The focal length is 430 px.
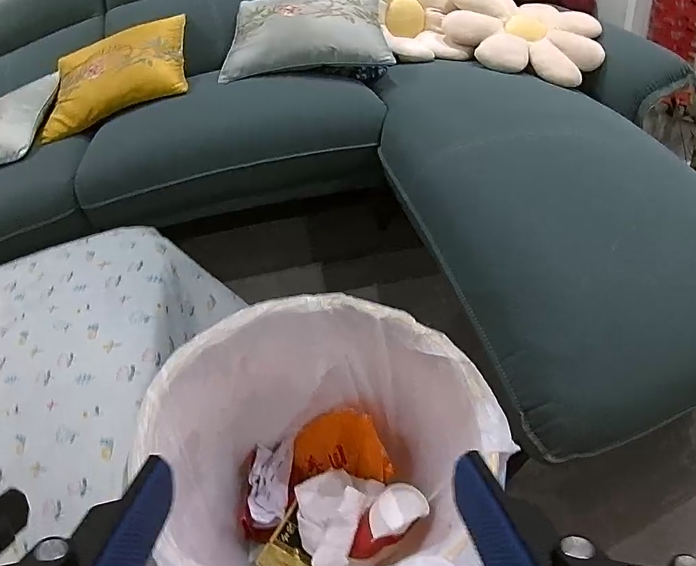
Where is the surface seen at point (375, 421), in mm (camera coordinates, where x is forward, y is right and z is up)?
(413, 29, -136)

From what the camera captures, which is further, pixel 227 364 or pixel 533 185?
pixel 533 185

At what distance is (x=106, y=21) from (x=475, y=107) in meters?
1.175

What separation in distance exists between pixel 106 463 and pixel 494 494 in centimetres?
29.2

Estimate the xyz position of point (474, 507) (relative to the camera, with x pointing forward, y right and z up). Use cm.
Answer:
(10.0, 3.5, -5.8)

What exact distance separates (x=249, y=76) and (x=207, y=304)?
0.731m

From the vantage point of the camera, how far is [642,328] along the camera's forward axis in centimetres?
43.8

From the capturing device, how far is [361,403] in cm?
41.0

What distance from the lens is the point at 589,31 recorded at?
1039 mm

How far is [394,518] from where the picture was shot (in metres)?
0.315

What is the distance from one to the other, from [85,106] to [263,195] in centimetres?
54.0

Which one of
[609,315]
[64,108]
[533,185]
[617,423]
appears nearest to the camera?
[617,423]

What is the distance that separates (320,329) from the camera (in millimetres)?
363

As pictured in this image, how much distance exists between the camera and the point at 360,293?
1.023 m

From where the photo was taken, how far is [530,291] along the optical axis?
49.5 centimetres

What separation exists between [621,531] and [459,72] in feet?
3.654

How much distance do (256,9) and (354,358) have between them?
44.26 inches

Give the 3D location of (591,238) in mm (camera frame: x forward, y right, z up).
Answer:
(534, 339, 73)

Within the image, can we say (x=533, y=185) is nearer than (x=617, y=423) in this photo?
No

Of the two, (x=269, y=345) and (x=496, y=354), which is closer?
(x=269, y=345)

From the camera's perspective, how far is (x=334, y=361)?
1.267ft

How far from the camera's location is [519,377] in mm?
470

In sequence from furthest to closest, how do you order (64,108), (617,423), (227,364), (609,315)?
(64,108), (609,315), (617,423), (227,364)
